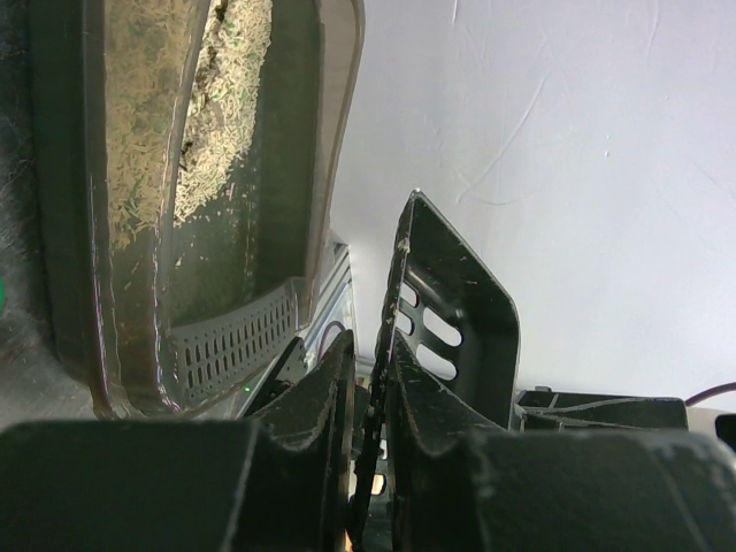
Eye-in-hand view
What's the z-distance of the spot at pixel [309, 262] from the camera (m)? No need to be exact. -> The camera is 0.45 meters from the spot at pixel [309, 262].
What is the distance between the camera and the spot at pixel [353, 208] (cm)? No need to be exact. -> 72 centimeters.
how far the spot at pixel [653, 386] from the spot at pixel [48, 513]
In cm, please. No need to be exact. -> 90 centimeters or so.
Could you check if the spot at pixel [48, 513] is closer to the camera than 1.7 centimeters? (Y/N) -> N
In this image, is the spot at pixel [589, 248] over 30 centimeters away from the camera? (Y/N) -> Y
